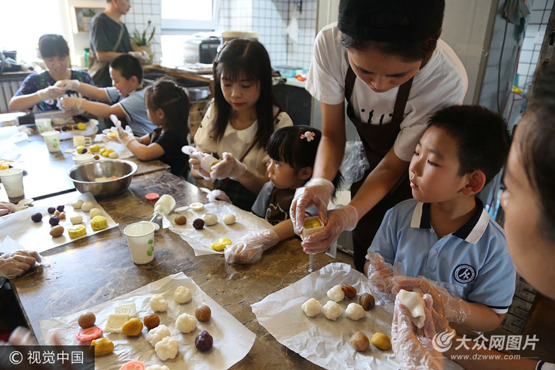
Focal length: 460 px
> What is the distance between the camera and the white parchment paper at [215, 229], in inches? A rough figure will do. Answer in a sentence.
The estimated depth of the white parchment paper at [215, 229] from the camera is 52 inches.
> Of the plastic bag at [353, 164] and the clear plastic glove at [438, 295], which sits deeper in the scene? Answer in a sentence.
Ranking the plastic bag at [353, 164] and the clear plastic glove at [438, 295] by depth, the farther comes out as the plastic bag.
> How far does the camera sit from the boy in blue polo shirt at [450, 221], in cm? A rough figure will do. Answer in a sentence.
The estimated depth of the boy in blue polo shirt at [450, 221] from the camera is 110 centimeters.
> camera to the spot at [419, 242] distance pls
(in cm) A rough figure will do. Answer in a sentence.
The depth of the spot at [419, 242] is 112 centimeters.
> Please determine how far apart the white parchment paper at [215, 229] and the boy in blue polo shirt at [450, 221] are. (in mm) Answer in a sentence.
The actual distance between the white parchment paper at [215, 229] and the boy in blue polo shirt at [450, 221] is close to 634 millimeters.
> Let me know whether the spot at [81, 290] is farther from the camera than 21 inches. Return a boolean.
True
